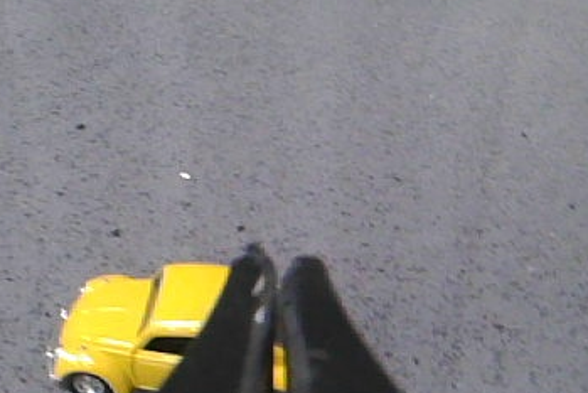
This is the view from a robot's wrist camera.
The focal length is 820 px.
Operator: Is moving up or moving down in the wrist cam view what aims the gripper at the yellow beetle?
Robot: down
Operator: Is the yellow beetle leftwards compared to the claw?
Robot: Yes
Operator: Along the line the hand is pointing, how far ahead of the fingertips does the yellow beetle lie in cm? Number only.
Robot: 16.4
